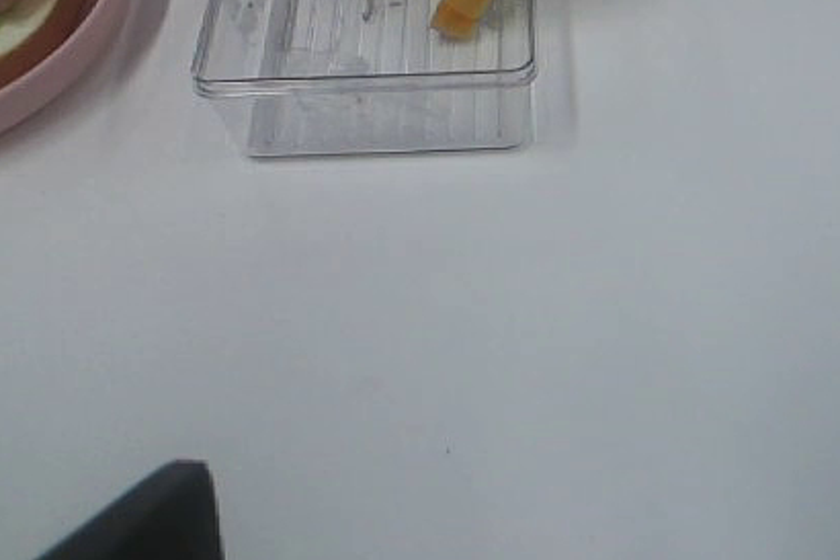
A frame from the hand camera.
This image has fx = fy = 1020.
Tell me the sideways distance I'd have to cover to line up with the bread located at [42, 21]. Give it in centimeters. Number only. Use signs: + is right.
-20.7
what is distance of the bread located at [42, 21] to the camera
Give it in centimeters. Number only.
44.8
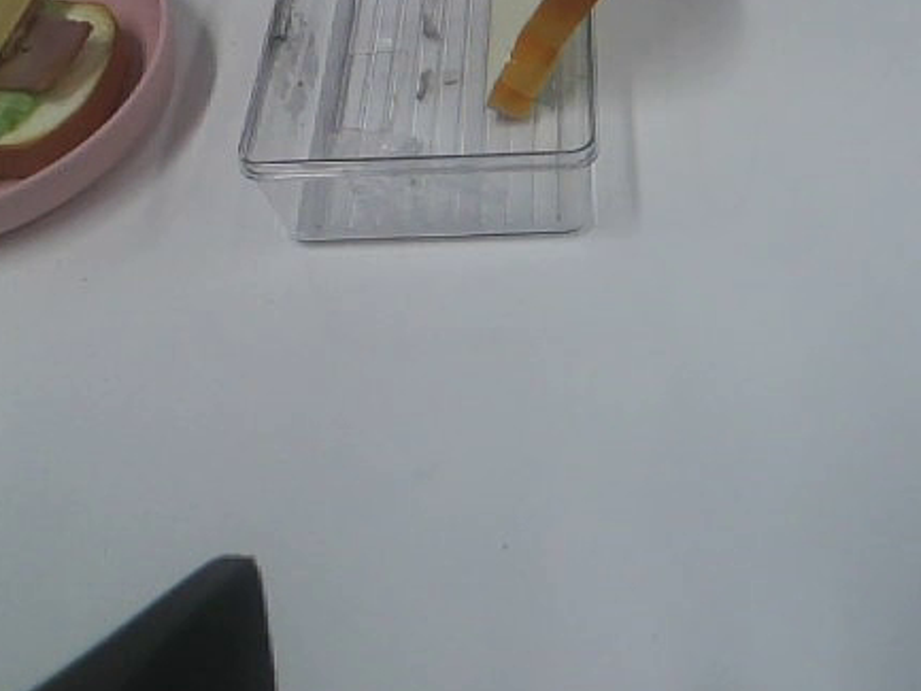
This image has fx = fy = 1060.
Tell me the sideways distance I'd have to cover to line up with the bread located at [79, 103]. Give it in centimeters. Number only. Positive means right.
-20.8
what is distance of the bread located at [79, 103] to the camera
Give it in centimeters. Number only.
44.6
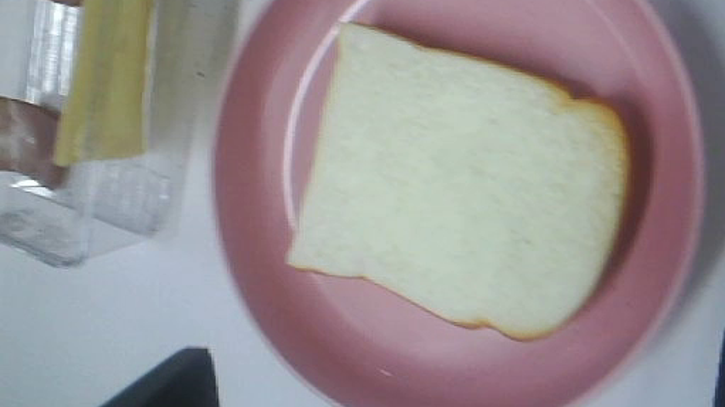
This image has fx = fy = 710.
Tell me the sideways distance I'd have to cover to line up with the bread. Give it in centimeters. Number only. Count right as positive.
0.9
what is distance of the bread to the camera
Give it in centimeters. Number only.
26.7
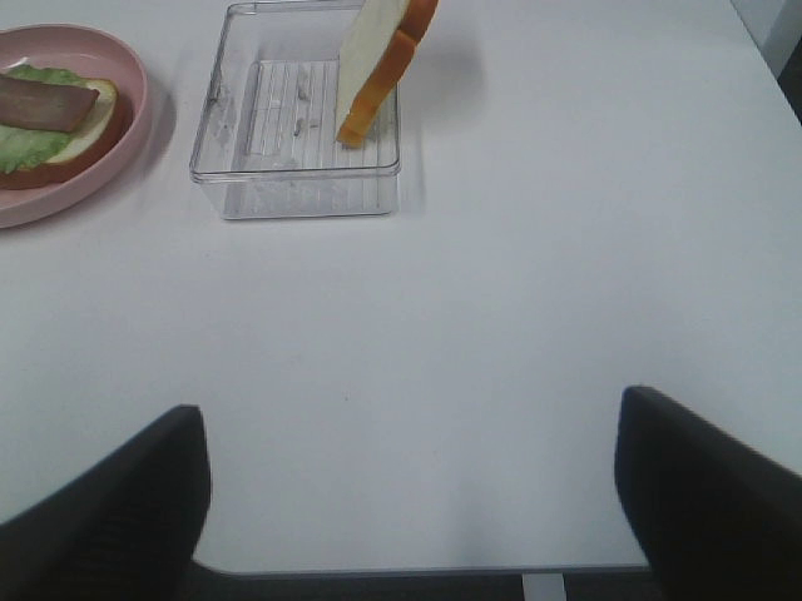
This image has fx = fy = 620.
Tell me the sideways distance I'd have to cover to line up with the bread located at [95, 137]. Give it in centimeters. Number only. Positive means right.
-20.8
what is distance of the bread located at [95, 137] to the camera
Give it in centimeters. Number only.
44.7
